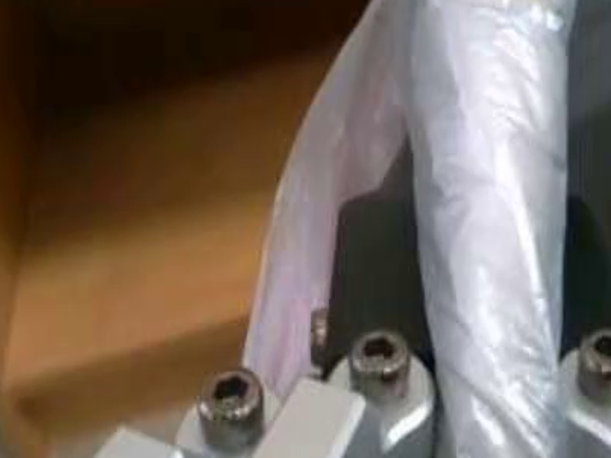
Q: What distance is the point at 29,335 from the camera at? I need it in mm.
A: About 480 mm
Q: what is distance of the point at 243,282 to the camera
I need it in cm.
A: About 47.8 cm
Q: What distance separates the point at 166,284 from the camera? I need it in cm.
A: About 48.6 cm
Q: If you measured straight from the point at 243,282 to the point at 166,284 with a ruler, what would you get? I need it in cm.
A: About 5.0 cm
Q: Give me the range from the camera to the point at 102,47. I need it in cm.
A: About 64.9 cm
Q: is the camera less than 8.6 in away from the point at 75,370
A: No
